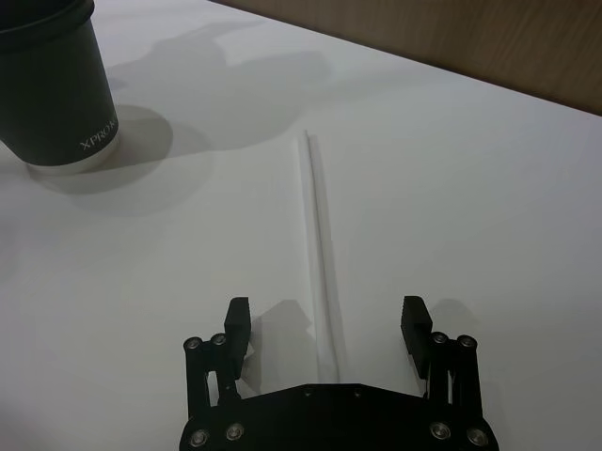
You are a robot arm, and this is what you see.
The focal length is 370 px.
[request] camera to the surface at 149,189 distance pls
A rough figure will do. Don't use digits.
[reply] Twenty-four centimetres
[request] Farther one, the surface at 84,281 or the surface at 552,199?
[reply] The surface at 552,199
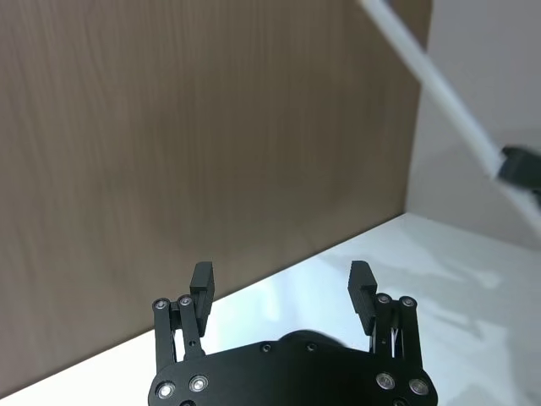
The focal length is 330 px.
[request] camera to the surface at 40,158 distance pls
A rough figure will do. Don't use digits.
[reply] Thirty-two centimetres
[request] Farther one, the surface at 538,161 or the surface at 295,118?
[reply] The surface at 295,118
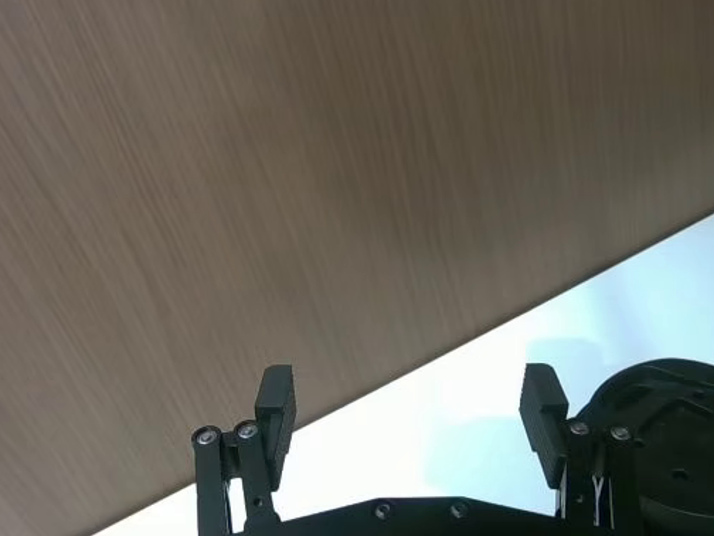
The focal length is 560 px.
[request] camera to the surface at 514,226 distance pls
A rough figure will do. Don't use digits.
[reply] Forty-four centimetres
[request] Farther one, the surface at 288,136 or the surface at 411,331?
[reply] The surface at 411,331
